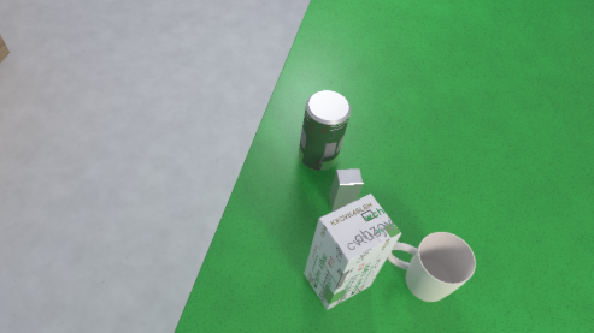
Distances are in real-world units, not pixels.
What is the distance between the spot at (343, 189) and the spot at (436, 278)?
7 in
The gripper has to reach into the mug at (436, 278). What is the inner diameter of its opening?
3 in
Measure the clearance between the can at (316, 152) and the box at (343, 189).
2 in
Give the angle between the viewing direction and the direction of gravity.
36 degrees
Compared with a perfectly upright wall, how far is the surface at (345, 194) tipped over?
0 degrees
